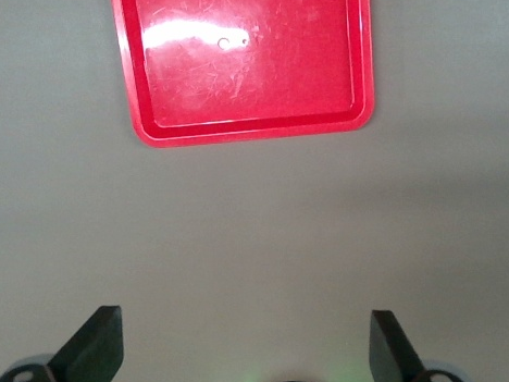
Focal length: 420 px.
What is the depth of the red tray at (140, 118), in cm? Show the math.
Real span ~ 33.3 cm
Edges: (120, 49), (371, 21)
Apparent span = sqrt((371 - 120)**2 + (49 - 21)**2) = 253 px
Depth = focal length * real span / apparent span = 420 * 33.3 / 253 = 55.3 cm
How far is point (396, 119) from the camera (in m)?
0.599
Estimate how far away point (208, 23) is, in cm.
57.5
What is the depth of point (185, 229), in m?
0.648
